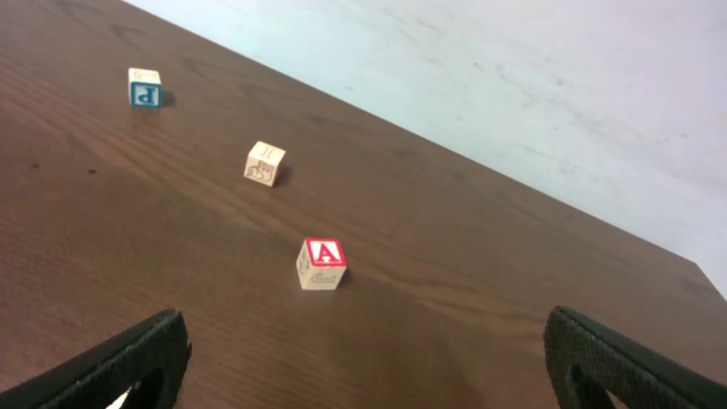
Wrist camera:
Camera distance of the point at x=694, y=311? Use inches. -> 19.6 in, roughly.
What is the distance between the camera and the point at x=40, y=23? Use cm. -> I'd say 45.5 cm.
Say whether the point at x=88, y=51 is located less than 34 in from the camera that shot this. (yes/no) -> Yes.
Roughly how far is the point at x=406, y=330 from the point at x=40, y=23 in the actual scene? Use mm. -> The distance is about 566 mm.
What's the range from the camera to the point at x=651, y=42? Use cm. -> Roughly 50.2 cm from the viewpoint.
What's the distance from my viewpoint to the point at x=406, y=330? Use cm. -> The point at x=406, y=330 sits about 30.3 cm away.
